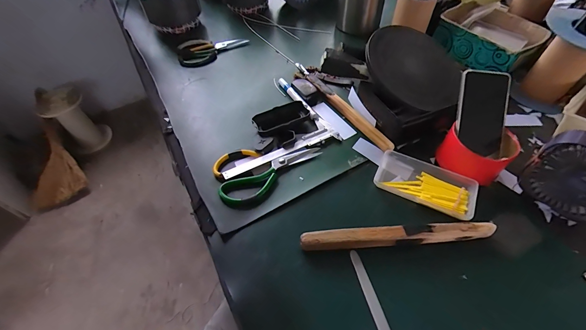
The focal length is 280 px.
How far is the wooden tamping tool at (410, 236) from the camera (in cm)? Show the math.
Edge pixels: (300, 240), (496, 229)
Real span across the line of sight: about 28.5 cm
Span in pixels = sqrt((496 - 300)^2 + (240 - 229)^2) = 196 px
Depth = focal length * real span / span in pixels = 280 * 28.5 / 196 = 40.7 cm
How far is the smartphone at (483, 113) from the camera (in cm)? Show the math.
Edge pixels: (488, 70), (476, 153)
Real span across the line of sight: about 14.0 cm
Span in pixels = sqrt((488 - 476)^2 + (153 - 70)^2) = 84 px
Depth = focal length * real span / span in pixels = 280 * 14.0 / 84 = 46.7 cm
